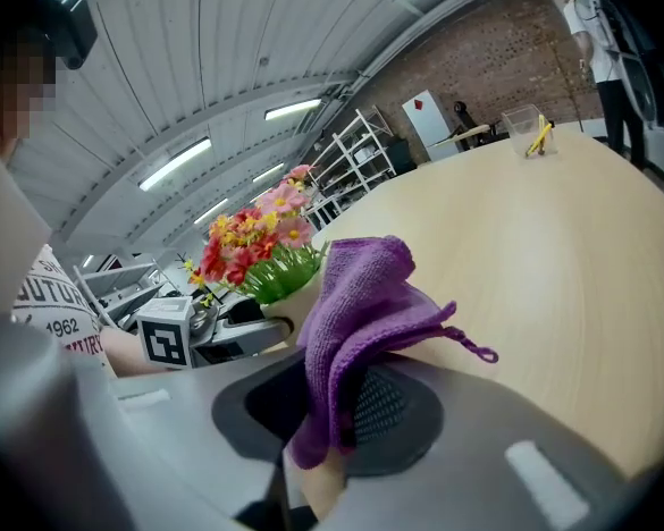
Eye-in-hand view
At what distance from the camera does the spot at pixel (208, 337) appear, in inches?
I'd estimate 6.3 inches.

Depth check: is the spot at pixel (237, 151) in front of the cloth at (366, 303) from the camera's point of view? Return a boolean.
False

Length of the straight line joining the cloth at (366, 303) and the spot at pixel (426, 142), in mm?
Close to 3560 millimeters.

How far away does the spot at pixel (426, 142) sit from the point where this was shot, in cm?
Estimated at 238.1 centimeters.

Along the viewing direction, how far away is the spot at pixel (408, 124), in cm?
It's roughly 281.8 centimeters from the lens.

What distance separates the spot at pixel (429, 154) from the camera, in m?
It's roughly 2.500 meters from the lens.

